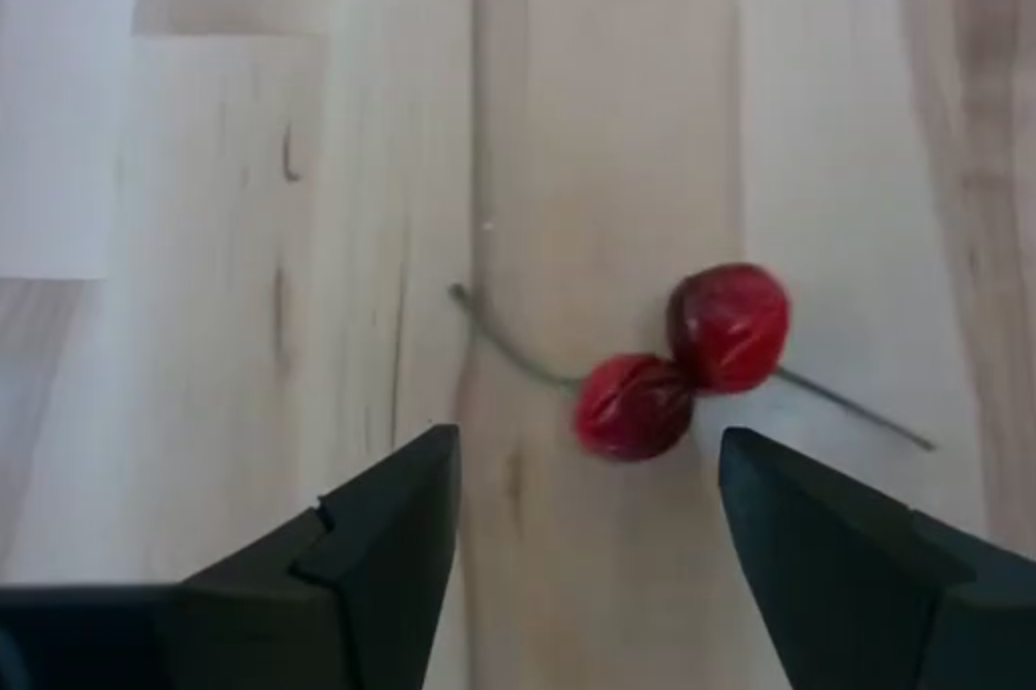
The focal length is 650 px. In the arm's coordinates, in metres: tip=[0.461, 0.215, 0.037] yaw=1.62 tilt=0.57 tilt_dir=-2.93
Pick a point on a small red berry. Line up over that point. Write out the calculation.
Small red berry: pixel (633, 415)
Spot straight below the gripper: (593, 455)
Gap right in the picture: about 0.007 m
Gap up in the picture: about 0.007 m
Picture right, in the arm's axes = (cos(yaw), sin(yaw)) = (cos(1.62), sin(1.62)) = (-0.049, 0.999)
Picture up, in the arm's axes = (-sin(yaw), cos(yaw)) = (-0.999, -0.049)
Move = gap right * picture right + gap up * picture up = 0.007 * (-0.049, 0.999) + 0.007 * (-0.999, -0.049) = (-0.007, 0.007) m
Target = tip + move = (0.461, 0.215) + (-0.007, 0.007) = (0.454, 0.222) m
Distance to move = sqrt((-0.007)^2 + 0.007^2) = 0.010 m
Lined up before moving (within 0.02 m)? 0.010 < 0.02, so yes
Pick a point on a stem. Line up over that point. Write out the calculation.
Stem: pixel (459, 293)
Spot straight below the gripper: (593, 455)
Gap right in the picture: about -0.026 m
Gap up in the picture: about 0.032 m
Picture right, in the arm's axes = (cos(yaw), sin(yaw)) = (cos(1.62), sin(1.62)) = (-0.049, 0.999)
Picture up, in the arm's axes = (-sin(yaw), cos(yaw)) = (-0.999, -0.049)
Move = gap right * picture right + gap up * picture up = -0.026 * (-0.049, 0.999) + 0.032 * (-0.999, -0.049) = (-0.031, -0.028) m
Target = tip + move = (0.461, 0.215) + (-0.031, -0.028) = (0.430, 0.187) m
Distance to move = sqrt((-0.031)^2 + (-0.028)^2) = 0.042 m
Lined up before moving (within 0.02 m)? 0.042 >= 0.02, so no
